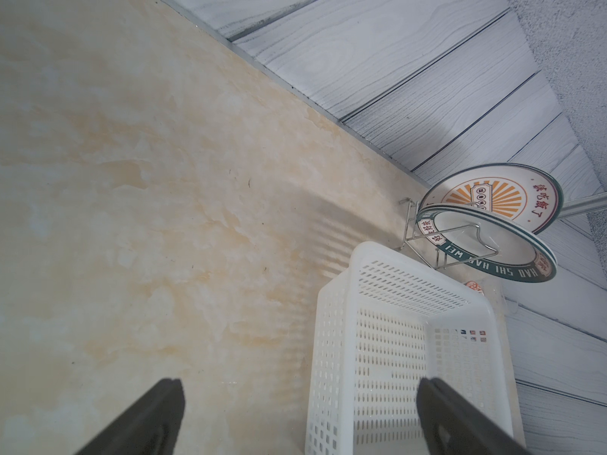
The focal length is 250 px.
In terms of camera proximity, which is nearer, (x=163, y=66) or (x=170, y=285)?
(x=170, y=285)

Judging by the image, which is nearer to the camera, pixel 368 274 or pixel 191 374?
pixel 191 374

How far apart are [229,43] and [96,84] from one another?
20.1 cm

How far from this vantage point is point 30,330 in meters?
0.180

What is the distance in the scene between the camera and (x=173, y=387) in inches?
3.22

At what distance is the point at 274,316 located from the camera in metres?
0.305

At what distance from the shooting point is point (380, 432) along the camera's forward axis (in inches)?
13.99

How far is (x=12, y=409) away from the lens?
0.540ft

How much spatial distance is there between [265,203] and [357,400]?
0.282 metres

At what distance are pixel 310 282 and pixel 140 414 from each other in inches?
11.41

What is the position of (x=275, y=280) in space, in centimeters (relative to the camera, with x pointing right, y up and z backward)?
(-3.5, -6.4, -31.9)

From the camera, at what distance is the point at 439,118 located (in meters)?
0.494

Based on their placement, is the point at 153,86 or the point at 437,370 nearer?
the point at 153,86

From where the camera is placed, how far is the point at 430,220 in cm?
45.5

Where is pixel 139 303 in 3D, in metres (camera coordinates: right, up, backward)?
(-0.152, -0.066, -0.226)

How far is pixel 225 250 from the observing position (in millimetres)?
288

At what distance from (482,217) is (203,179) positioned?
1.193 ft

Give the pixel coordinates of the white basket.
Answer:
(337, 315)
